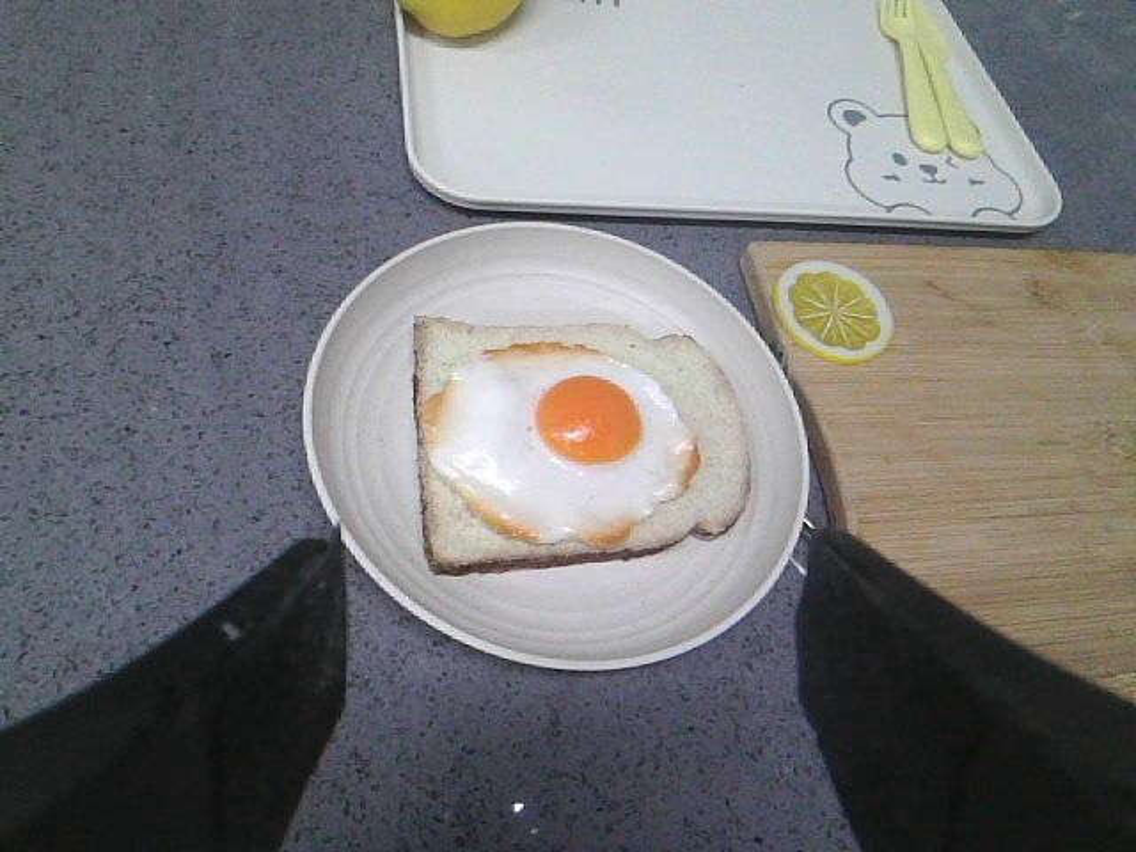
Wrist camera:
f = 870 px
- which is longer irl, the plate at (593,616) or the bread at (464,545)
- the plate
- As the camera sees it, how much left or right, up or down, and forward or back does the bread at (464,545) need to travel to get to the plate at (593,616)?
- right: 0.046m, down: 0.027m and forward: 0.008m
